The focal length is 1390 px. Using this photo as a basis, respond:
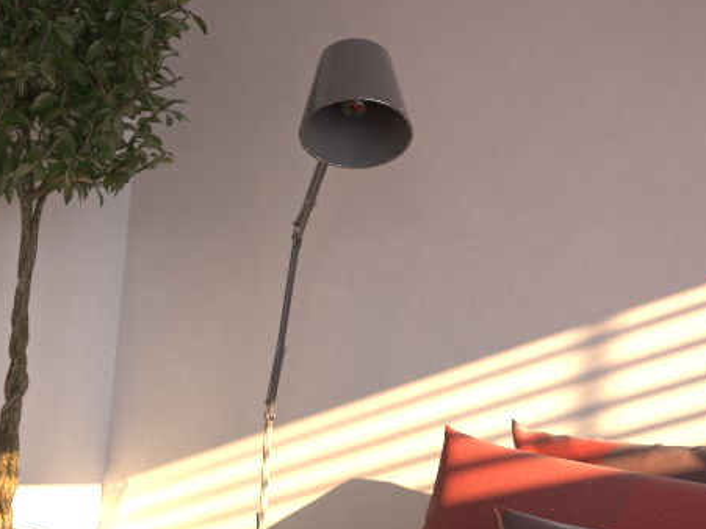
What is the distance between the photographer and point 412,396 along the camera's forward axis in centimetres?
305

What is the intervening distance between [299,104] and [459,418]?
0.89 metres

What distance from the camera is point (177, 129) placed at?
367cm

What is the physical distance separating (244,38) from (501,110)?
0.83 metres

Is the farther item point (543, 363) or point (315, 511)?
point (315, 511)

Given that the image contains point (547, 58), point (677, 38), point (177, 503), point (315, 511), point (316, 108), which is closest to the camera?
point (316, 108)

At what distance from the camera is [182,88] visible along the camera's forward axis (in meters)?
3.68

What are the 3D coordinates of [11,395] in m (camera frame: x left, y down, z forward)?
(0.77, 0.29, 3.10)

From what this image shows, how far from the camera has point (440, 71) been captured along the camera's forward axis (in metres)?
3.10

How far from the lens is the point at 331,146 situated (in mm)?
2497

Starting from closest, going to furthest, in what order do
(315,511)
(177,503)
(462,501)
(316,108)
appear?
(462,501)
(316,108)
(315,511)
(177,503)

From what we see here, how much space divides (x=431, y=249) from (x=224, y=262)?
66cm

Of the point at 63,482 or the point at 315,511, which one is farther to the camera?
the point at 63,482

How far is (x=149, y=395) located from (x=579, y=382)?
133cm

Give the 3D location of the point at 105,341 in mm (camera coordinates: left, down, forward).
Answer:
(665, 208, 3737)

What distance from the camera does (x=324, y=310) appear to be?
326 centimetres

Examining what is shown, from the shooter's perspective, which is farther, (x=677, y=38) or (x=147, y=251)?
(x=147, y=251)

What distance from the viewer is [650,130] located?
8.96ft

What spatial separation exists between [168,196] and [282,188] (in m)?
0.42

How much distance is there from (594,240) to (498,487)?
78 cm

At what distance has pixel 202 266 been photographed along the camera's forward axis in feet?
11.7

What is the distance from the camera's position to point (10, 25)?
310 centimetres

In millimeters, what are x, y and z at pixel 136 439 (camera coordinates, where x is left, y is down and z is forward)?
(577, 463, 3672)
